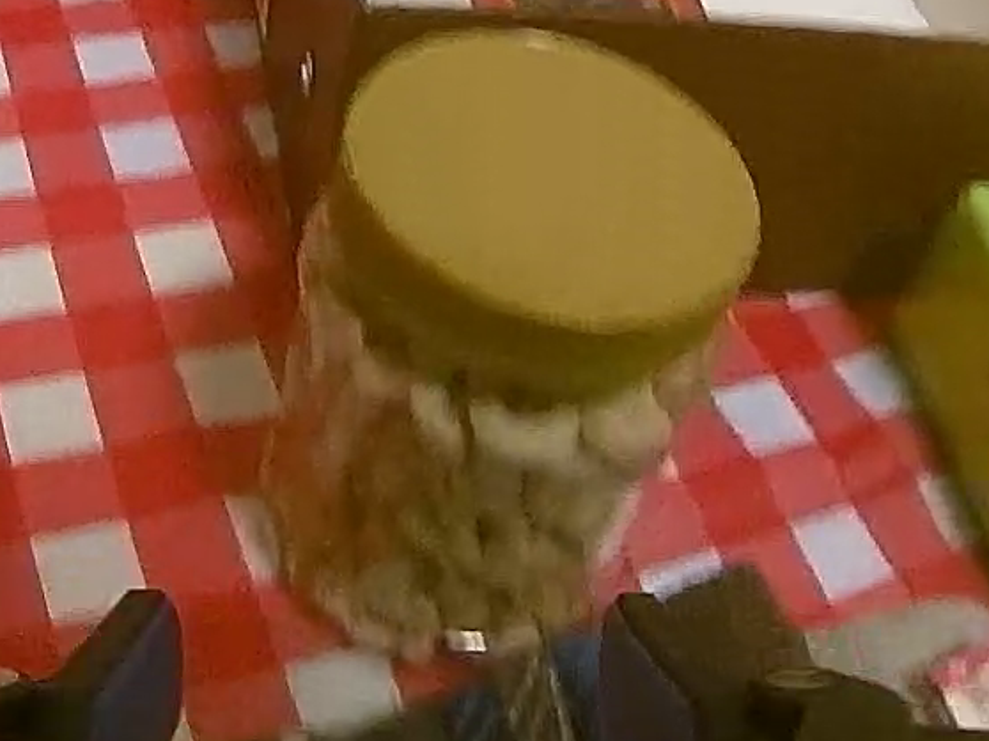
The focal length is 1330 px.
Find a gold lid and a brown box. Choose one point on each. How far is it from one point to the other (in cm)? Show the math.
Gold lid: at (539, 211), depth ≈ 27.0 cm
Brown box: at (924, 75), depth ≈ 39.1 cm
Offset in the image plane ≈ 14.7 cm
Depth offset = 39.1 - 27.0 = 12.1 cm
Total distance = √(offset in the image plane² + depth offset²) = √(14.7² + 12.1²) = 19.0 cm
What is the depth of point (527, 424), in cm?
27.8
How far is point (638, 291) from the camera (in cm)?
26.0
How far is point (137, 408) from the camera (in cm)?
38.7
